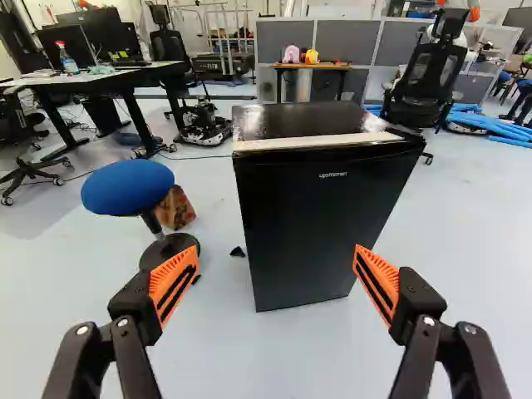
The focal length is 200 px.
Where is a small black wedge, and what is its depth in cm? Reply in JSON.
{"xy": [238, 252], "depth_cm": 118.6}
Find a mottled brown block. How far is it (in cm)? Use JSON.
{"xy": [174, 208], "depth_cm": 122.8}
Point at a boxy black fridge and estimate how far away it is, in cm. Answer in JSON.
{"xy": [312, 216], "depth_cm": 56.2}
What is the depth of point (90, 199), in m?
0.62
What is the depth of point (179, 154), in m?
2.18
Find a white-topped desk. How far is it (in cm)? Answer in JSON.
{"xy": [100, 79], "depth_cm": 124.3}
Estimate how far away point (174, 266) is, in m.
0.15
